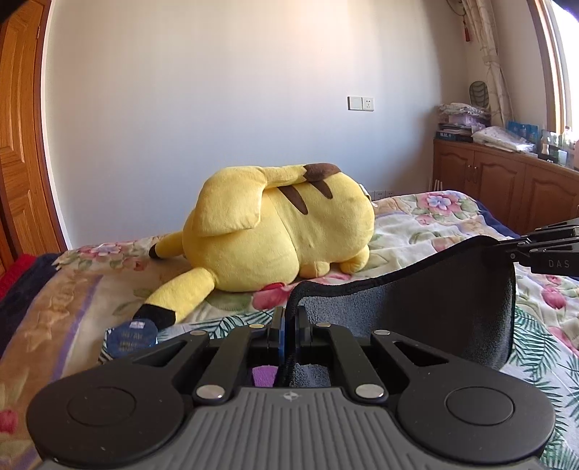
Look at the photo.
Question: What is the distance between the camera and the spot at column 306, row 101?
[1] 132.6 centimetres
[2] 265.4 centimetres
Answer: 1

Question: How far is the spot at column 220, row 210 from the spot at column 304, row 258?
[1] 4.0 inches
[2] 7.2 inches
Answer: 2

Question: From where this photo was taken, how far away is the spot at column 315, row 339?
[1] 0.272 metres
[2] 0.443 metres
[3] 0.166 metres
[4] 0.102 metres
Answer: 4

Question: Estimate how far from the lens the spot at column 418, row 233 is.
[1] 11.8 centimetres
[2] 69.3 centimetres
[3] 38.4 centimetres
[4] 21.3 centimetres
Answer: 2

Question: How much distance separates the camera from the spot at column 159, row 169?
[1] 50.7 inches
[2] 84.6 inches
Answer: 1

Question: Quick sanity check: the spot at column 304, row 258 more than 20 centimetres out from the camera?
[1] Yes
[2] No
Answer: 1

